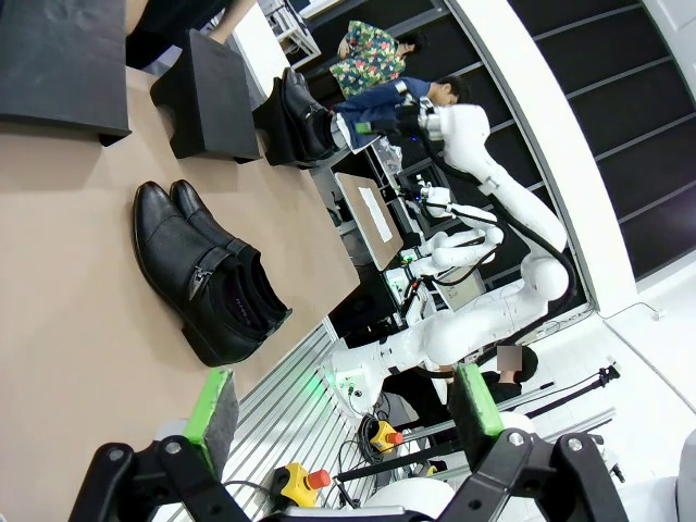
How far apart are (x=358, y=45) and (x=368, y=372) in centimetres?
265.8

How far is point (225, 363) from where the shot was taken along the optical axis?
1.632 ft

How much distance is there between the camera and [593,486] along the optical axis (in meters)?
0.080

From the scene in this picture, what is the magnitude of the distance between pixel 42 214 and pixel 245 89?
0.553m

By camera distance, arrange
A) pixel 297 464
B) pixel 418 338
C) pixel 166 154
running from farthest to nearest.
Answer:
1. pixel 418 338
2. pixel 297 464
3. pixel 166 154

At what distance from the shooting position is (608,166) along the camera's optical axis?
3744 millimetres

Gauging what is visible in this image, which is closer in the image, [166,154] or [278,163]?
[166,154]

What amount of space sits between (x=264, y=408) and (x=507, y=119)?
174.67 inches

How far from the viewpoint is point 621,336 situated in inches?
133.51

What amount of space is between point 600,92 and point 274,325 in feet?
15.461

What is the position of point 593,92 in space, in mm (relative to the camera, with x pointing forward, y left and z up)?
(3561, -2789, 1978)

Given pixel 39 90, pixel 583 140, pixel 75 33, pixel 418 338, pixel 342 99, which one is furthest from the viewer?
pixel 583 140

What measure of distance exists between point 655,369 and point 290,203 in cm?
344.2

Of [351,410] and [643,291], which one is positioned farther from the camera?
[643,291]

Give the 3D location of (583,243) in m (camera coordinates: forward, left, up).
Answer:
(3.992, -2.722, 0.279)

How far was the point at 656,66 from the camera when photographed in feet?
10.452

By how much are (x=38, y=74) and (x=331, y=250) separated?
92.7 cm

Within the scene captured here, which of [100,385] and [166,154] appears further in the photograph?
[166,154]

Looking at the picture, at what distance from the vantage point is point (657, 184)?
3.592 m

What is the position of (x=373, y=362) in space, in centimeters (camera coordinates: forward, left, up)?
(108.4, -7.3, -26.8)

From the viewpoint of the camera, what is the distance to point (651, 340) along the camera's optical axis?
2.998 metres

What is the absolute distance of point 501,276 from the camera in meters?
4.421

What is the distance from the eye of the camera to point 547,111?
3778 mm
